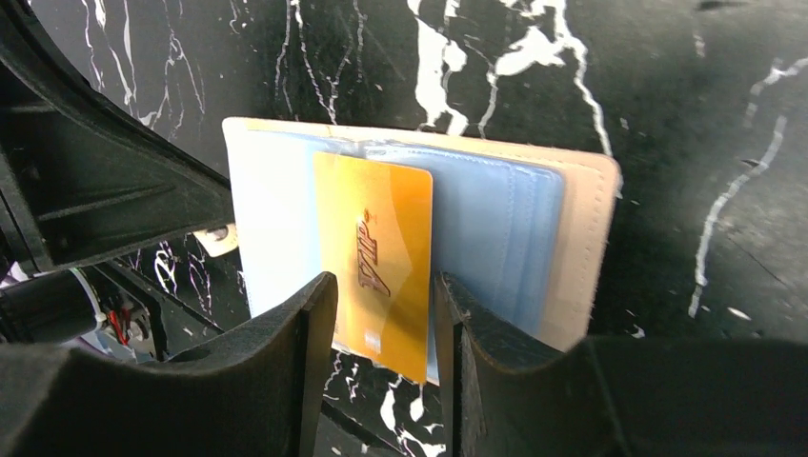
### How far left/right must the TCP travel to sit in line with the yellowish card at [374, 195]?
2mm left

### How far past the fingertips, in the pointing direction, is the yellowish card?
Approximately 20mm

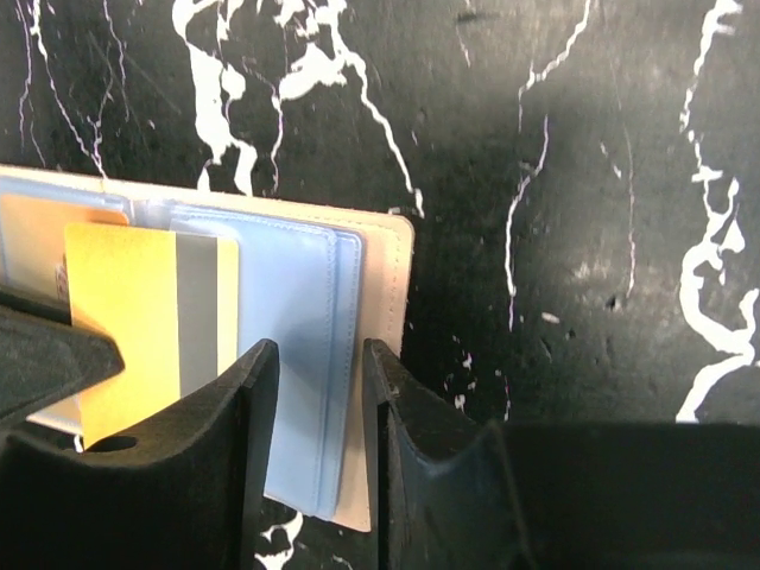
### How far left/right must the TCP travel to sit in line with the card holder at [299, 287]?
5mm left

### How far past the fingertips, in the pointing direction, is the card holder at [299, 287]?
Approximately 15mm

